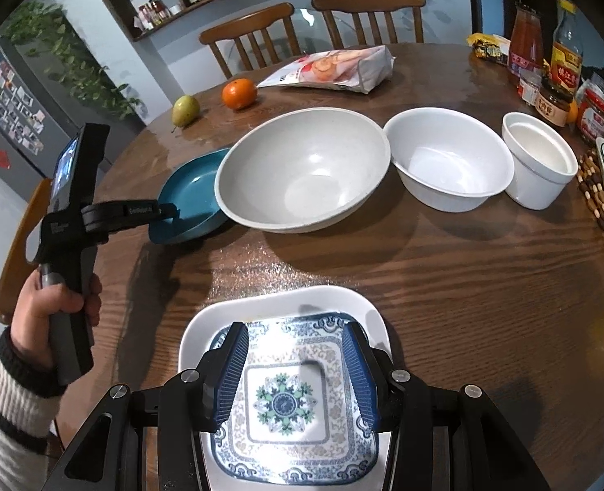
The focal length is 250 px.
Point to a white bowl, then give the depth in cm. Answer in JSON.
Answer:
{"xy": [448, 158], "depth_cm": 21.4}

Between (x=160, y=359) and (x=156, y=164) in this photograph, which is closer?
(x=160, y=359)

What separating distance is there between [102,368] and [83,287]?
0.14 metres

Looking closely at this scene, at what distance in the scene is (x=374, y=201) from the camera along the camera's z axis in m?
0.22

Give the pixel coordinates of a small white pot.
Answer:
(539,161)

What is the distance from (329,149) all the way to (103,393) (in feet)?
1.21

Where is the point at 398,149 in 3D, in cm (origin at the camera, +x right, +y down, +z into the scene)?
(8.9, -8.9, 20.9)

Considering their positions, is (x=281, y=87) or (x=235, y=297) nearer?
(x=235, y=297)

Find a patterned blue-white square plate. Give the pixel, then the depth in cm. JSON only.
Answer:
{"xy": [290, 400], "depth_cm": 14.5}

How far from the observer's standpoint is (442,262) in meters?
0.17

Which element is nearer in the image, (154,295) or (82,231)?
(82,231)

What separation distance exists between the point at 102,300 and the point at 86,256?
151 millimetres

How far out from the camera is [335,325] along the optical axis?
16.5 cm

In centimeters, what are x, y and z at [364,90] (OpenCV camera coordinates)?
(9.1, -22.5, 31.0)

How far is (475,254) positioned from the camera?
0.17 m

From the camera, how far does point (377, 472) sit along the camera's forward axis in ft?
0.34

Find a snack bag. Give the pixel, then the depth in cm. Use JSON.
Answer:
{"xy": [340, 70], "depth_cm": 29.3}

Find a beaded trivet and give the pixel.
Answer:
[600,199]

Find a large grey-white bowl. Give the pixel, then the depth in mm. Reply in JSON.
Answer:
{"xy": [305, 169], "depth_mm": 246}

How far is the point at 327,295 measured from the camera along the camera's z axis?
163mm

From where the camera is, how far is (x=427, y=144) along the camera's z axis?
8.66 inches

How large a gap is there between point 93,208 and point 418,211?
0.866 feet

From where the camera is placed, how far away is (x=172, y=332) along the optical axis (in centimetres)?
20.6
